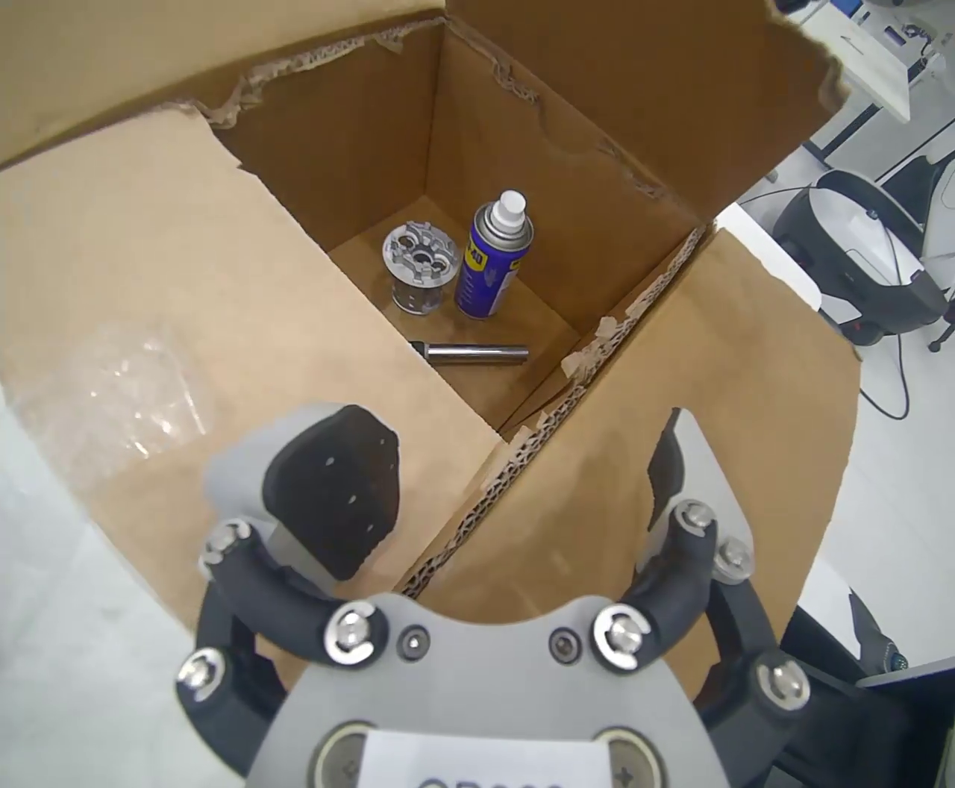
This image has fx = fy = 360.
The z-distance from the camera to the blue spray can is 0.256 m.
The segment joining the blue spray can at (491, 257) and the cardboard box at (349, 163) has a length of 0.140 m.
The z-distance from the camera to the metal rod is 0.305 m.
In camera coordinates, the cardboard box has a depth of 0.272 m.
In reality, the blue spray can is 0.041 m wide.
